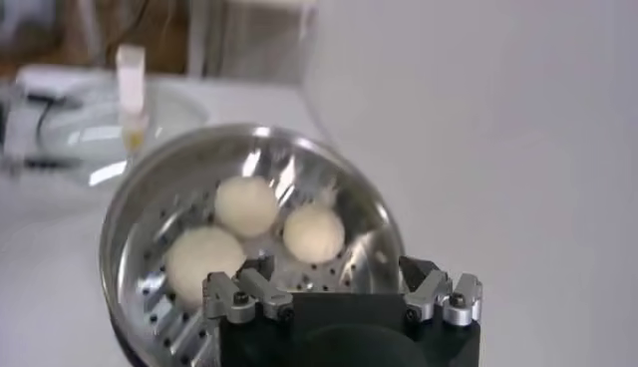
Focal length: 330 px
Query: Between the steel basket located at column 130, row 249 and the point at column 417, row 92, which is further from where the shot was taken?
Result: The point at column 417, row 92.
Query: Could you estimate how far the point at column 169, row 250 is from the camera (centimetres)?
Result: 33.9 centimetres.
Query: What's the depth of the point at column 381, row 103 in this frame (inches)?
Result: 24.3 inches.
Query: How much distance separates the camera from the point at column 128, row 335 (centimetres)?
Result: 25.5 centimetres.
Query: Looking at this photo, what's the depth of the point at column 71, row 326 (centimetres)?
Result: 39.9 centimetres.
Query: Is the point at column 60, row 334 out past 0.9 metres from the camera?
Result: No.
